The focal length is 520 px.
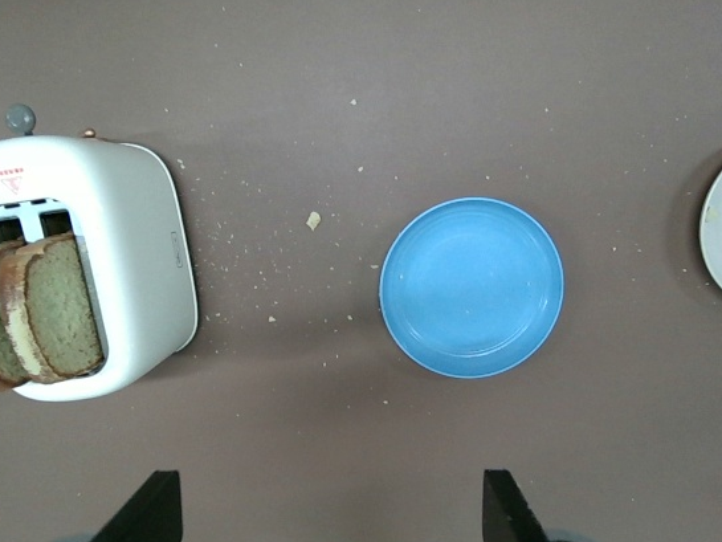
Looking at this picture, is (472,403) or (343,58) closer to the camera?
(343,58)

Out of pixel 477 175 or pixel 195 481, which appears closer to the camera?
pixel 477 175

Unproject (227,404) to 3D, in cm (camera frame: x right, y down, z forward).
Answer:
(-15.8, 15.8, 60.2)

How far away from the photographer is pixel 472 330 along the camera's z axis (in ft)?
1.892

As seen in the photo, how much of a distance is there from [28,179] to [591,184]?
1.748 ft

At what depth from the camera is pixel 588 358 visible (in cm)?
58.3

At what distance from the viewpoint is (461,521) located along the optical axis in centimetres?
61.8

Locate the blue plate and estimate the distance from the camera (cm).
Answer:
[472, 288], 57.0 cm

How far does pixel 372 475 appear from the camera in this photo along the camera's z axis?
61.1 cm

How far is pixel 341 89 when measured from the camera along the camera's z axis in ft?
1.787

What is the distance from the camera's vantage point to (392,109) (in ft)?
1.794

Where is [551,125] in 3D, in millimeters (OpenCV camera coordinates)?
(202, -154, 546)

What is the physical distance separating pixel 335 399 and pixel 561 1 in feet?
1.610

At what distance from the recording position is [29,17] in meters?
0.542

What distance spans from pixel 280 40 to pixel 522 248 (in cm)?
33.8

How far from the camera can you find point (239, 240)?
1.875 feet

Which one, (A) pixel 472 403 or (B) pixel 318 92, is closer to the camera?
(B) pixel 318 92

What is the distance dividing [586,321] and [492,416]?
0.154 metres
